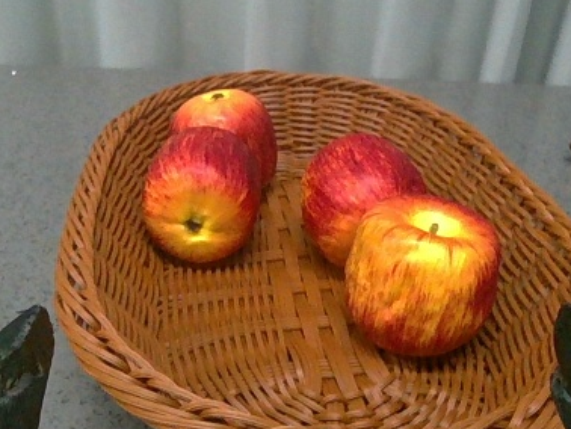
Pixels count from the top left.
distant one of point column 95, row 407, point column 564, row 399 = point column 95, row 407
measured depth of point column 441, row 114 (inches) = 16.3
which farther point column 330, row 129 or point column 357, row 189 = point column 330, row 129
point column 352, row 416 depth value (inches) = 10.3
range to point column 381, row 20 (inches) = 25.4
